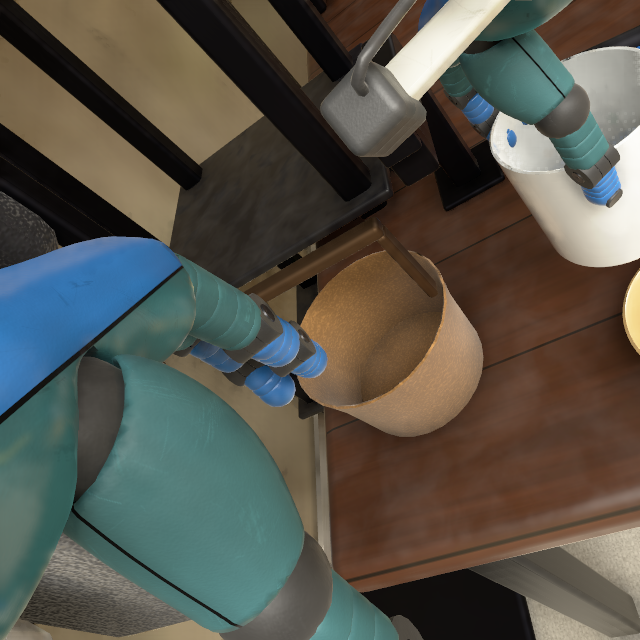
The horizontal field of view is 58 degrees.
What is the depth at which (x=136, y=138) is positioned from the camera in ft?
3.03

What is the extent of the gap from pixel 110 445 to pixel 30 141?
4.181 feet

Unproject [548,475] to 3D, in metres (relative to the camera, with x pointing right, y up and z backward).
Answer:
(0.166, -0.113, -0.418)

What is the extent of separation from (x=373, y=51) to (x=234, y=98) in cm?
207.7

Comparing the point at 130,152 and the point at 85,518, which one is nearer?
the point at 85,518

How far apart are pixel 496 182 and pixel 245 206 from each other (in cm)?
38.3

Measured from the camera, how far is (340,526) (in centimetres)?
50.7

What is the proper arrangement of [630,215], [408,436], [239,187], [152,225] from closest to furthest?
[630,215] → [408,436] → [239,187] → [152,225]

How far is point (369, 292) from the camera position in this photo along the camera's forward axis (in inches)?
21.67

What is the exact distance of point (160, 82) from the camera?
1.68 m

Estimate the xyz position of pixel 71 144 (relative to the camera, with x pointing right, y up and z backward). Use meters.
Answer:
(-0.543, 0.383, -1.258)

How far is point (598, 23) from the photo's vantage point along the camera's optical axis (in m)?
0.62

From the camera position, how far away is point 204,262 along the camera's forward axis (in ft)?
2.73

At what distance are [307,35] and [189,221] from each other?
0.33m

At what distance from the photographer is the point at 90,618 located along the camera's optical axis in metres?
0.69

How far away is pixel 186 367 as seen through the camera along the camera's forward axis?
1259 millimetres

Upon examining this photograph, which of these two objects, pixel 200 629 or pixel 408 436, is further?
pixel 200 629

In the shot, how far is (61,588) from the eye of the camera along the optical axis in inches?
23.17

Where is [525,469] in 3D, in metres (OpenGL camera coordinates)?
(0.154, -0.112, -0.431)

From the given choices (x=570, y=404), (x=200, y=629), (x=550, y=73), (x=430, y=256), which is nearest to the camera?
(x=550, y=73)

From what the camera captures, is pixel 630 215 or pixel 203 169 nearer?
pixel 630 215

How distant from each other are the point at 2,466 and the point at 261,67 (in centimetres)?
55.8

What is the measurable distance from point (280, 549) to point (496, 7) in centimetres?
15.4
